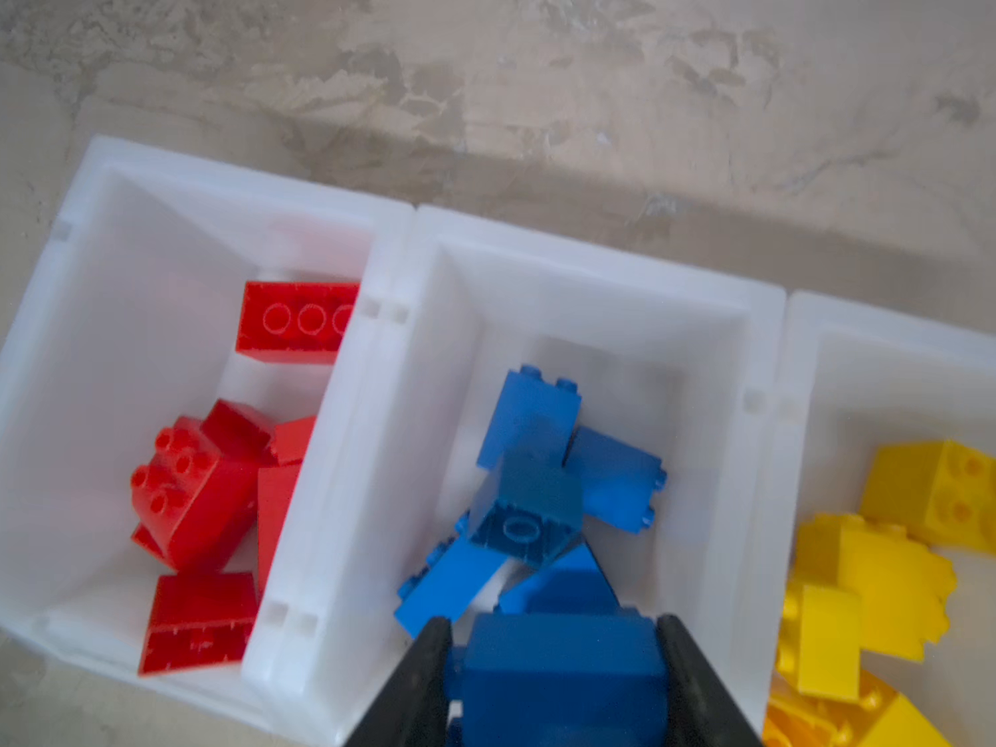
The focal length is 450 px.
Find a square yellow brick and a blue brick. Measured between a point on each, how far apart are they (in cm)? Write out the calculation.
Square yellow brick: at (939, 488), depth ~ 16.3 cm
Blue brick: at (535, 411), depth ~ 18.0 cm
Difference in the image plane ~ 14.9 cm
Depth difference = 18.0 - 16.3 = 1.7 cm
Total distance = sqrt(difference in the image plane**2 + depth difference**2) = sqrt(14.9**2 + 1.7**2) = 15.0 cm
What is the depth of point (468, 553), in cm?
17.2
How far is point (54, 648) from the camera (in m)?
0.170
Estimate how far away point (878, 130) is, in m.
0.232
